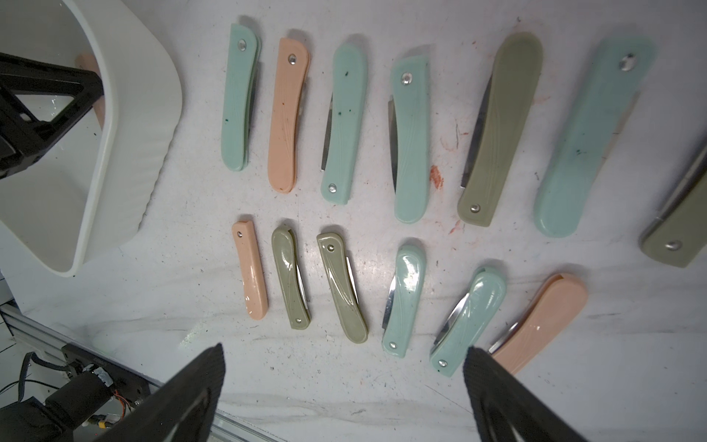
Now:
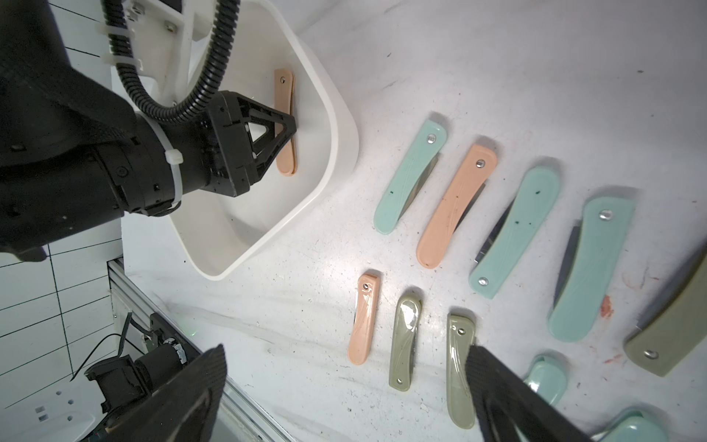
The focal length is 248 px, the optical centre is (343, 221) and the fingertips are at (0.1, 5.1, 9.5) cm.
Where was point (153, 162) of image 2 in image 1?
out of view
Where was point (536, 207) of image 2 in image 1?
[350, 90]
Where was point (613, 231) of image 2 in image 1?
[416, 93]
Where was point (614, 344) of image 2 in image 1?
[452, 213]
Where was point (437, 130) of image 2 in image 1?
[244, 33]
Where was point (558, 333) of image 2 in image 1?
[404, 217]
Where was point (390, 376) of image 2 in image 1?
[290, 318]
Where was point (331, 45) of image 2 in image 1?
out of view
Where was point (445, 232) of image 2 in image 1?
[285, 147]
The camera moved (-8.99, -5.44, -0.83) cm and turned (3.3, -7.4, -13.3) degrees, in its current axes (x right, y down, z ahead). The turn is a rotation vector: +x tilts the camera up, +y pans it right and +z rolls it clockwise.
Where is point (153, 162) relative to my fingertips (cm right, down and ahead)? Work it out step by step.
In image 1: out of view, so can't triangulate
Estimated depth ≈ 15.7 cm
Right of the camera ≈ -12.0 cm
Down from the camera ≈ -3.5 cm
Offset = (right, down, depth) - fingertips = (-12.0, -3.5, 15.7) - (0.1, 5.1, 9.5) = (-12.1, -8.6, 6.2) cm
Is that point where the fingertips would close? no
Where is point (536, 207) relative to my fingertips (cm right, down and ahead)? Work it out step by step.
In image 1: (350, 90)
Lens distortion: small
With the camera's turn undone = (350, 90) rotated by (-3.3, 7.4, 13.3) degrees = (410, 114)
Shift in x = 410 - 536 = -126 px
Pixels from centre = 410 - 343 = 67 px
Depth = (focal length · move right - pixels from centre · move ahead) / shift = (248 · (-8.99) - 67 · (-0.83)) / (-126) = (-2229.52 - (-55.61)) / (-126) = -2173.91 / (-126) = 17.3 cm
Right of the camera = (x - centre x) · depth / focal length = (536 - 343) · 17.3 / 248 = 13.5 cm
Down from the camera = (y - centre y) · depth / focal length = (207 - 221) · 17.3 / 248 = -1.0 cm
Offset = (right, down, depth) - fingertips = (13.5, -1.0, 17.3) - (0.1, 5.1, 9.5) = (13.4, -6.1, 7.8) cm
Is that point where the fingertips would close? no
